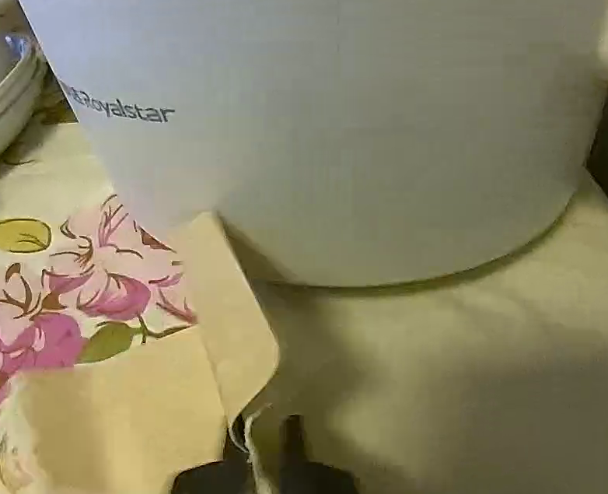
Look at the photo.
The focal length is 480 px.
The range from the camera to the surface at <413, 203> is 0.125 m.
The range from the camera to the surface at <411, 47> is 0.090 m.
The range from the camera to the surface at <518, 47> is 0.092 m.
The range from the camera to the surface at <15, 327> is 0.168 m.
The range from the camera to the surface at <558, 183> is 0.142 m.
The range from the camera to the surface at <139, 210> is 0.158 m.
